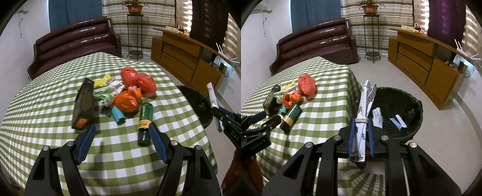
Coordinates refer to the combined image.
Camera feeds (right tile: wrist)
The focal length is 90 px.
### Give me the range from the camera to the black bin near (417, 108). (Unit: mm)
268 millimetres.

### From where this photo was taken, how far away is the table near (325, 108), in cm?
18.6 centimetres.

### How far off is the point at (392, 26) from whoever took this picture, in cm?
135.9 centimetres.

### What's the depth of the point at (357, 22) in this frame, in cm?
156.0 centimetres.

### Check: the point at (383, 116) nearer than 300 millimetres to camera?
No.

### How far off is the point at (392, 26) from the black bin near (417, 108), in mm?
1850 millimetres.

